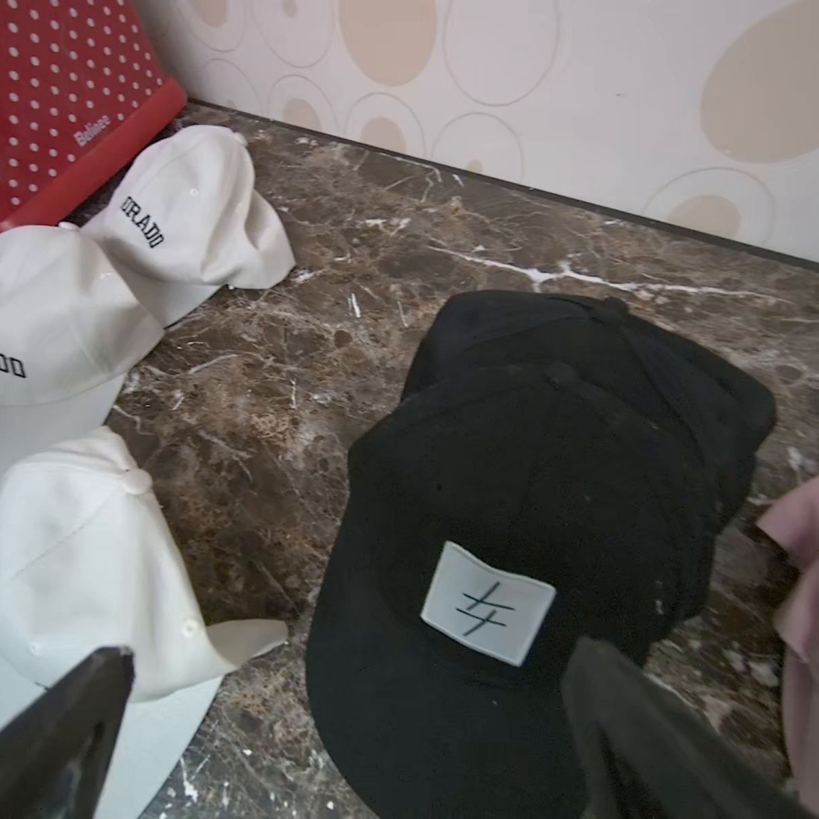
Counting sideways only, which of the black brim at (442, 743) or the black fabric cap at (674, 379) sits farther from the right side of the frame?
the black brim
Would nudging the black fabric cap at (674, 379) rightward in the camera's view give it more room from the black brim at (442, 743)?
yes
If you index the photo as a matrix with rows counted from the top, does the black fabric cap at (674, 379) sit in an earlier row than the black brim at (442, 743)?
yes
